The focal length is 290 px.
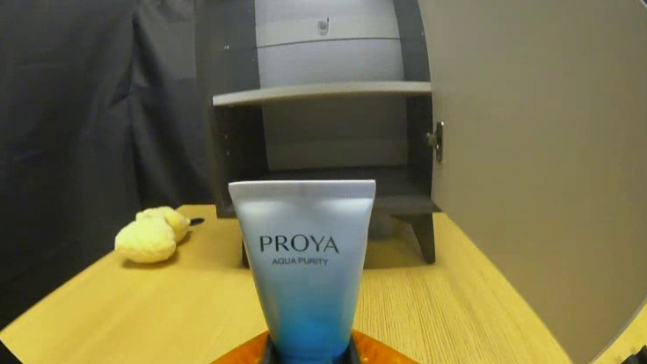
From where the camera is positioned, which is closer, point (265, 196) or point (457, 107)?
point (265, 196)

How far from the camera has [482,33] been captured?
8.28 inches

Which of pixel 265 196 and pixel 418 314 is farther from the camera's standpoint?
pixel 418 314

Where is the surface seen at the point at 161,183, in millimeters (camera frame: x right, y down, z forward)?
(-535, -7, 849)

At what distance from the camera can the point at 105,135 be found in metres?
0.747

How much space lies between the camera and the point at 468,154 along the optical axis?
28.1 centimetres

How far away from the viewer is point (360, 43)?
22.98 inches

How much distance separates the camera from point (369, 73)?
60.3 cm

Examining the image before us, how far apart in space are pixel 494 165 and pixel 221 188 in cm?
35.6

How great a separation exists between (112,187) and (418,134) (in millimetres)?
912

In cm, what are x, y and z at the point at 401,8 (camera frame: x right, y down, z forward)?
(16.4, -42.6, 48.7)

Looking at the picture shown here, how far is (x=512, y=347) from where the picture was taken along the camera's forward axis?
8.75 inches

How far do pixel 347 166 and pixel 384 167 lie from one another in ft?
0.267

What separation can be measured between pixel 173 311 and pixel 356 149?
50.2 cm

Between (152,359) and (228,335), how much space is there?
0.106 meters

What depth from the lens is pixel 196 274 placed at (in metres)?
0.440

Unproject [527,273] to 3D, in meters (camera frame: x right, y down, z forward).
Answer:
(0.157, 0.075, 0.169)

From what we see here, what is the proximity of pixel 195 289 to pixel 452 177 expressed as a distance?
416 mm

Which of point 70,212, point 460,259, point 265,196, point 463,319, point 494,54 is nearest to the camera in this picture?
point 265,196

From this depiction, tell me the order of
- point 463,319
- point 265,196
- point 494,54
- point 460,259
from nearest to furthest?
1. point 265,196
2. point 494,54
3. point 463,319
4. point 460,259

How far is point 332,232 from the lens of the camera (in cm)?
8.6

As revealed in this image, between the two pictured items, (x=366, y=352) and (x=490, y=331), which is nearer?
(x=366, y=352)

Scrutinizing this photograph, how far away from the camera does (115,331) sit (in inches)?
10.36
